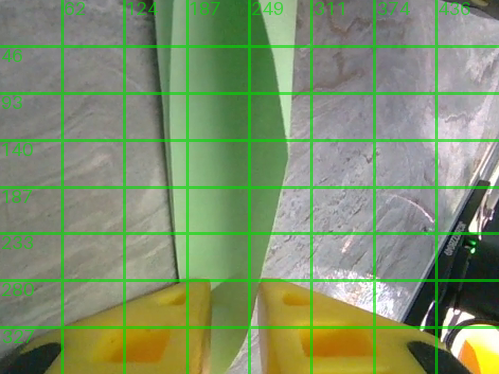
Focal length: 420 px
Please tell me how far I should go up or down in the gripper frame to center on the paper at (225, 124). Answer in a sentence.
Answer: In the gripper's frame, the paper at (225, 124) sits relative to its pointing line, up or down, at 0.039 meters up.
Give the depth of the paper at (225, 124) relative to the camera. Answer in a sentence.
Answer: The paper at (225, 124) sits 0.085 meters from the camera.
